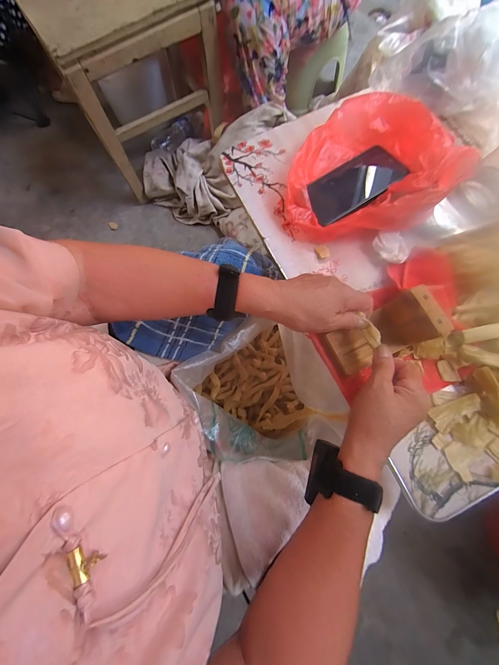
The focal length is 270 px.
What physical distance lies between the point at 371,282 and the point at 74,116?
4.585 feet

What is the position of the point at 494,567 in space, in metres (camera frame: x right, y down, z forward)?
(0.647, 0.622, 0.720)

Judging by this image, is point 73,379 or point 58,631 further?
point 73,379

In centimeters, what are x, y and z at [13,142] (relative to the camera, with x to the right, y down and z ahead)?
(-86.6, -69.8, 100.0)

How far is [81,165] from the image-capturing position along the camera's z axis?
0.988 metres

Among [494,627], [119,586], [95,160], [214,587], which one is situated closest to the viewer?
[119,586]

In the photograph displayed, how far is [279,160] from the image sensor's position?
45.0 cm

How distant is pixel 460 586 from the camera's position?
0.746 m

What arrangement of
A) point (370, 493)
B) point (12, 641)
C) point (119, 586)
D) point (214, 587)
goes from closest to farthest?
1. point (12, 641)
2. point (119, 586)
3. point (214, 587)
4. point (370, 493)

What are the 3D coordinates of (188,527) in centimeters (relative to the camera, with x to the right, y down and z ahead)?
(-5.0, 15.9, 22.2)

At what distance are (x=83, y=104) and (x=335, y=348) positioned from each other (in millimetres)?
835

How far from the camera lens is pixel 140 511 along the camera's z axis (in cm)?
19.2

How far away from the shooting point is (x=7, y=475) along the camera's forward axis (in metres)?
0.139

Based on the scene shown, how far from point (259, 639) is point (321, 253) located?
0.418 metres

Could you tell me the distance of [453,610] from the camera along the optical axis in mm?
735

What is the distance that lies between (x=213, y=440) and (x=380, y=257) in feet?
1.218

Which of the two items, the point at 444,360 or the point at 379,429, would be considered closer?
the point at 379,429

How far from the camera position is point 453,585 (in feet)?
2.460

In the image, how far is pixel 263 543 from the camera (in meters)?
0.332

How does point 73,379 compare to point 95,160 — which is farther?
point 95,160

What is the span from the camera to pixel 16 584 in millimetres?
122

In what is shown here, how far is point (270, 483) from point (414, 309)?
0.292 m

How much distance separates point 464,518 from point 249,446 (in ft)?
2.430
